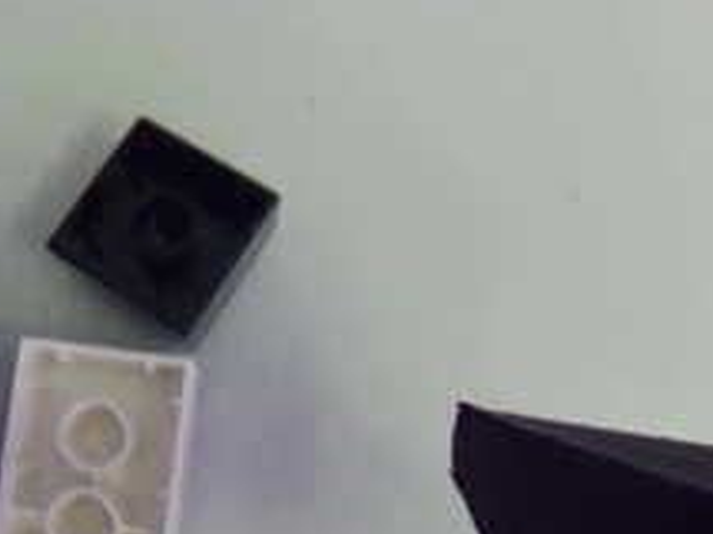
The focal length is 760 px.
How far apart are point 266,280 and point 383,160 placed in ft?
0.122

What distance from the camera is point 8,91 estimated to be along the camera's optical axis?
15.8 cm

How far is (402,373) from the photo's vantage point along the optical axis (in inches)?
6.07

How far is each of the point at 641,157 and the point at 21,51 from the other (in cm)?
15.2

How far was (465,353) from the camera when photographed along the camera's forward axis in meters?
0.157

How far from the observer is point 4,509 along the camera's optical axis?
0.116 meters

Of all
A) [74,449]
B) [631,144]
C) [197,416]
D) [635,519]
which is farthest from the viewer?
[631,144]

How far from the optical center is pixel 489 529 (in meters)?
0.106

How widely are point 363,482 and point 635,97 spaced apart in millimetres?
114

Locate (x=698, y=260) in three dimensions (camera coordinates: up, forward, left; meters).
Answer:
(0.001, 0.171, -0.083)

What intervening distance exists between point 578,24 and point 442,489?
0.119m

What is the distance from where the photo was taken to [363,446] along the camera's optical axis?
0.490 feet

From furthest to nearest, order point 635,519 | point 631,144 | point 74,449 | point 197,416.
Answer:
point 631,144, point 197,416, point 74,449, point 635,519

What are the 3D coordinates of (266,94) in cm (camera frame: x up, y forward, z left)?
(3.9, 16.6, 2.0)

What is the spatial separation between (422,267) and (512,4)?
0.074 m

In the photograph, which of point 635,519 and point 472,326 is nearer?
point 635,519

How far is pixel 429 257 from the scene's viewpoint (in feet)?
0.529

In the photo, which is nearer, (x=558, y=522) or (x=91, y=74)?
(x=558, y=522)

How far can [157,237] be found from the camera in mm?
136

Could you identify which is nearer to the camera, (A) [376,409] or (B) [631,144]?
(A) [376,409]

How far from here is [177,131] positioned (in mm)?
161

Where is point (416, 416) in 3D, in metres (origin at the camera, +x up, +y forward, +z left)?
(-0.030, 0.152, -0.013)

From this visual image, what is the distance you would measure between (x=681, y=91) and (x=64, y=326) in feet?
0.529
